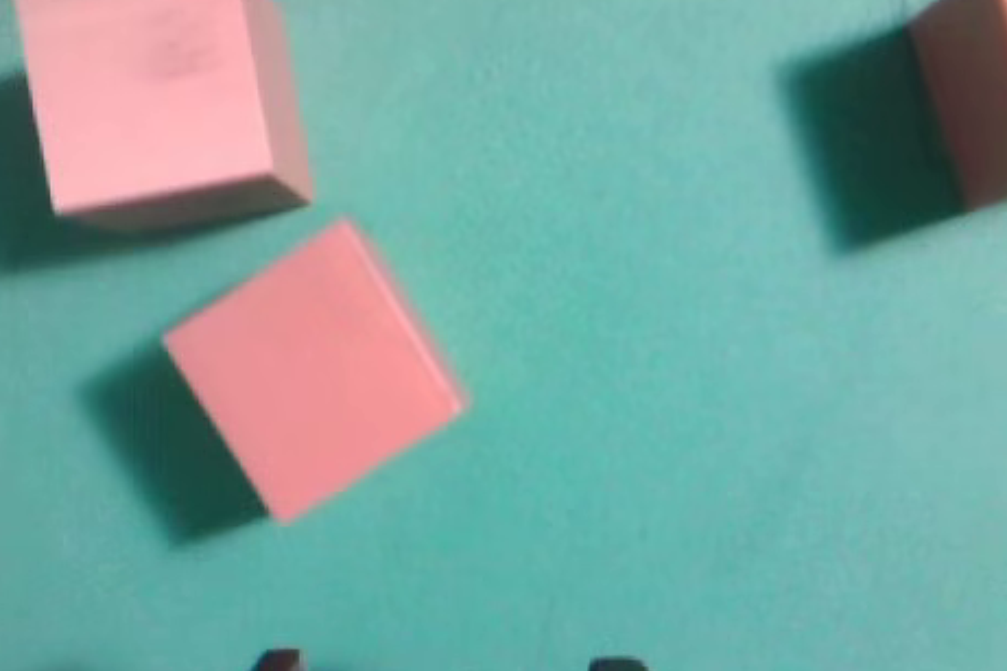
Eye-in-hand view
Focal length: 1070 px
**If I poke the diagonal on its right side, will it slide toward the centre of the photo?**
no

**Viewed from the camera, which direction does the square-set pink cube located at [156, 81] move if it trades places with the diagonal: left or right?**
right

**In pixel coordinates where y counts downward from the top row, which of the square-set pink cube located at [156, 81] or the diagonal has the smaller y value?**
the square-set pink cube

